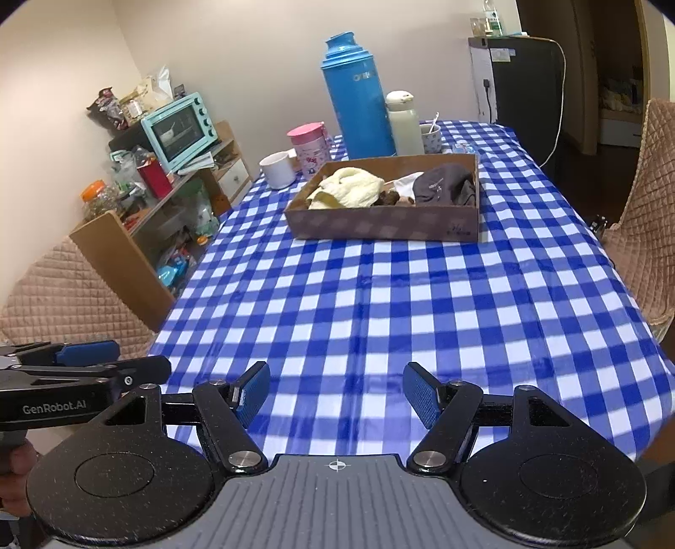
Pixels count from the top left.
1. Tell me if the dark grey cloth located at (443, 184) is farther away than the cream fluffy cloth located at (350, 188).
no
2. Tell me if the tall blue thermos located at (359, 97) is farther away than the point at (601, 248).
yes
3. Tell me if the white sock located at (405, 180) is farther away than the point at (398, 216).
yes
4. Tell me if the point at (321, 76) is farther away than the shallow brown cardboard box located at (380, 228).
yes
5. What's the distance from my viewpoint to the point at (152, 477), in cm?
approximately 4.5 cm
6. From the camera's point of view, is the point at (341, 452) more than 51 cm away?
no
